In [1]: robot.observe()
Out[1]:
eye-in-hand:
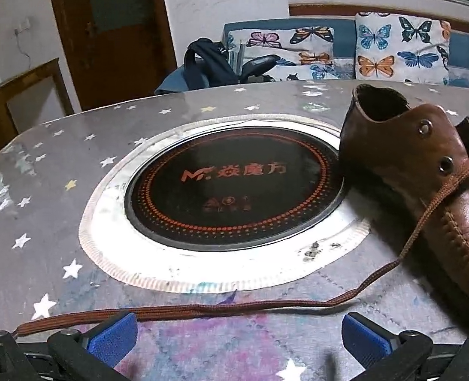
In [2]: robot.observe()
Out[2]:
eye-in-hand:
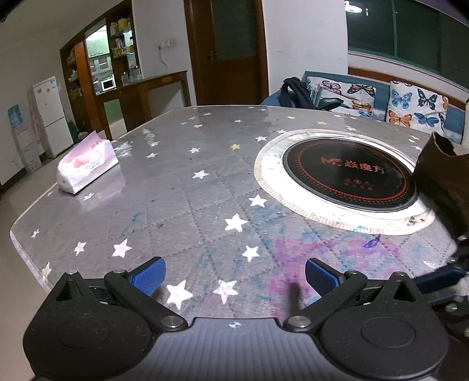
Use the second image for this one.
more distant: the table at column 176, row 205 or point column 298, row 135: Point column 298, row 135.
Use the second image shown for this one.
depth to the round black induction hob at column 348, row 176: 11.3 in.
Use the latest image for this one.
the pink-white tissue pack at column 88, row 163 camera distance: 12.8 in.
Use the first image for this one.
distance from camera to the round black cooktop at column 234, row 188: 12.1 in.
